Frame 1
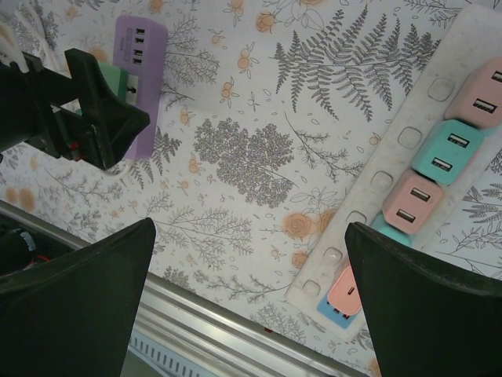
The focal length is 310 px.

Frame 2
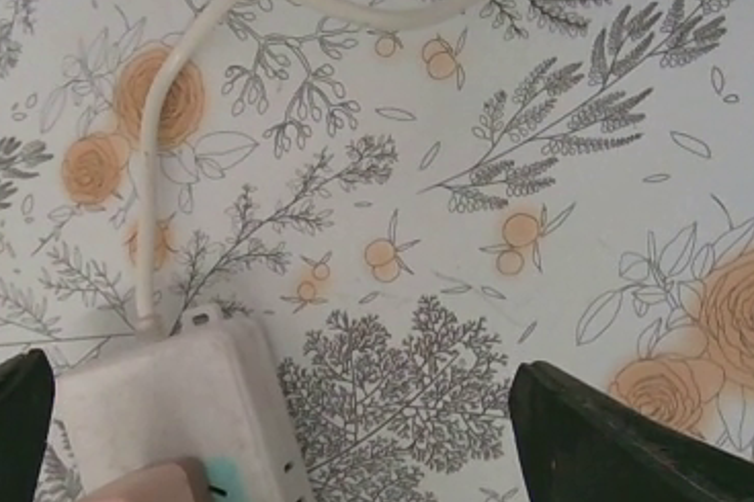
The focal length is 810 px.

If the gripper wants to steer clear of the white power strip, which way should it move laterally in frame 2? right
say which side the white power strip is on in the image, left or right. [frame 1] right
